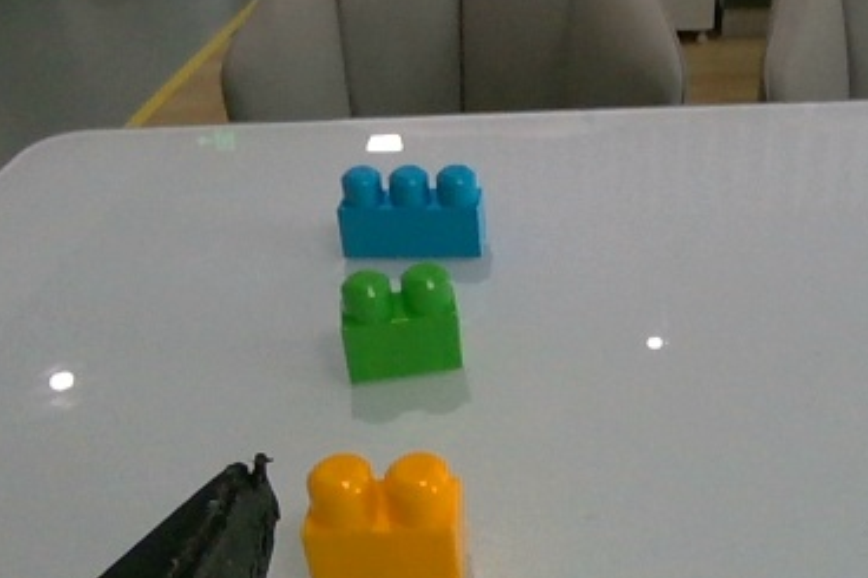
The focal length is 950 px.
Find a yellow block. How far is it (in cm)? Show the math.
Pixel: (383, 522)
Edges: (303, 524), (463, 524)
Size in the image = 463 - 303 = 160 px
Actual size: about 6.5 cm
Distance = focal length * actual size / size in the image = 950 * 6.5 / 160 = 38.6 cm
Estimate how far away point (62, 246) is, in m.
0.691
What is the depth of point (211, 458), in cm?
48.2
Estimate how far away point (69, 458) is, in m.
0.489
